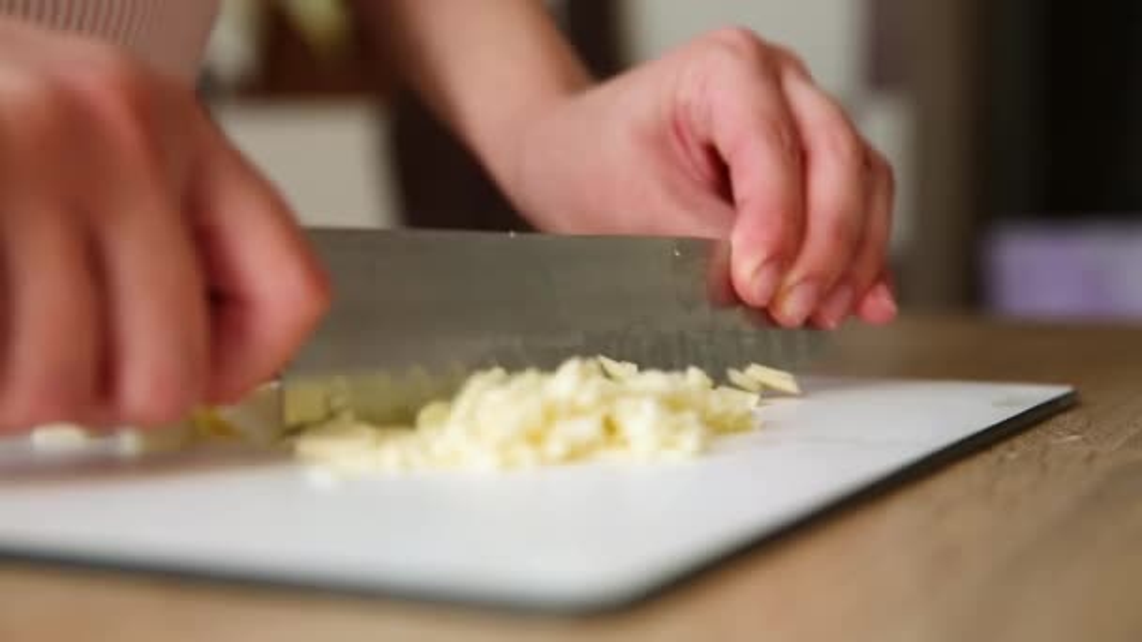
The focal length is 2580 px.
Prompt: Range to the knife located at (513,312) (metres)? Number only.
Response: 0.821

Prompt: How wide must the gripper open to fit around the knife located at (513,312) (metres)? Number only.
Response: 0.042

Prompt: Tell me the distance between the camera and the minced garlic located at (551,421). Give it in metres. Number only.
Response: 0.740

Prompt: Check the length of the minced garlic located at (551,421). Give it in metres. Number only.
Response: 0.145

